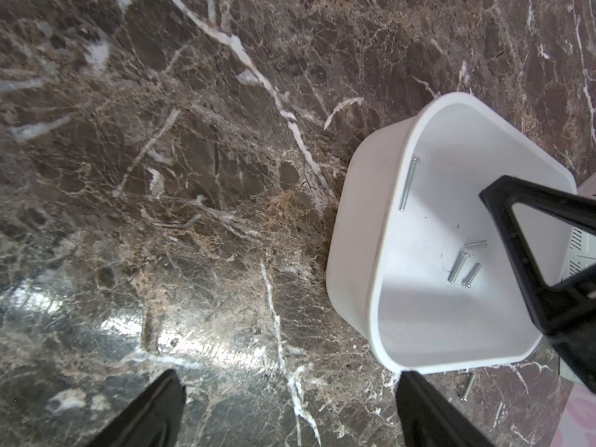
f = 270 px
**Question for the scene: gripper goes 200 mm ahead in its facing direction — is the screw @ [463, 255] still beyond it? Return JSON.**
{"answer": false}

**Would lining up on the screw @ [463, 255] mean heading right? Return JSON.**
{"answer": true}

